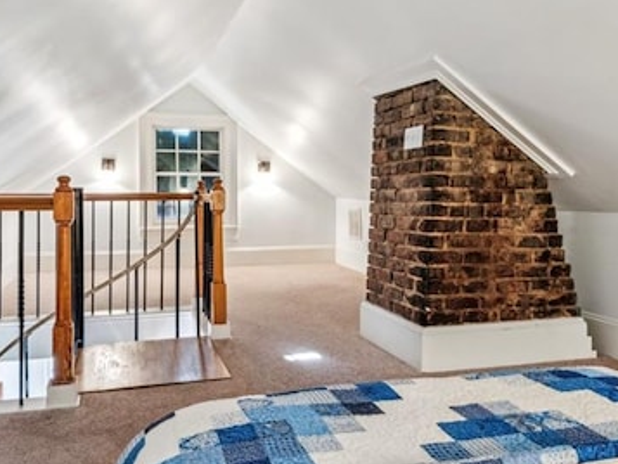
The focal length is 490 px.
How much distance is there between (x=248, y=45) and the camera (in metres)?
4.07

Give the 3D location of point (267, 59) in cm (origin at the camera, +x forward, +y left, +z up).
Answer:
(410, 37, 145)

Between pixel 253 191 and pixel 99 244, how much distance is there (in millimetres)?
2099

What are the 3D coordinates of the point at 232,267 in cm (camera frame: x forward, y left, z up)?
(627, 101, -45)

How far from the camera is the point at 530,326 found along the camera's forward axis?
3.13m

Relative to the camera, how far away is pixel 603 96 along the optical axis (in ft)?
7.76

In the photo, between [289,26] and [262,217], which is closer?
[289,26]

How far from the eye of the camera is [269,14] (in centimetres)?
341

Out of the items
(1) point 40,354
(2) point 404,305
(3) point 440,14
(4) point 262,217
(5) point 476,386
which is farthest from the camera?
(4) point 262,217

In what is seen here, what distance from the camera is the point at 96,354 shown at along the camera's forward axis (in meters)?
2.86

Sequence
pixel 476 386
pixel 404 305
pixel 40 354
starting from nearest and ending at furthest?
pixel 476 386
pixel 404 305
pixel 40 354

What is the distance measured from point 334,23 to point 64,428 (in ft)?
8.61

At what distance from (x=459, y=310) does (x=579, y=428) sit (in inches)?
78.2

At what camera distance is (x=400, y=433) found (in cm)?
98

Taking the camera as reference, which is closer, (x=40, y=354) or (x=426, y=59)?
(x=426, y=59)

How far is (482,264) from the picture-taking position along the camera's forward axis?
3.05m

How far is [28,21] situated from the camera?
139cm

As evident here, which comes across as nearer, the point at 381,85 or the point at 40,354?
the point at 381,85

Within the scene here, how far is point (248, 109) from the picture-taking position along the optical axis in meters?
5.62

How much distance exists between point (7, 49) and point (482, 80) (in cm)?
225

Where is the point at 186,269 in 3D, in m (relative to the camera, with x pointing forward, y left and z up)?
(6.04, 1.57, -0.46)

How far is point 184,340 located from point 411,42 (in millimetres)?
2254

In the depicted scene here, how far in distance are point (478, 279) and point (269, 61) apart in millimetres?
2413
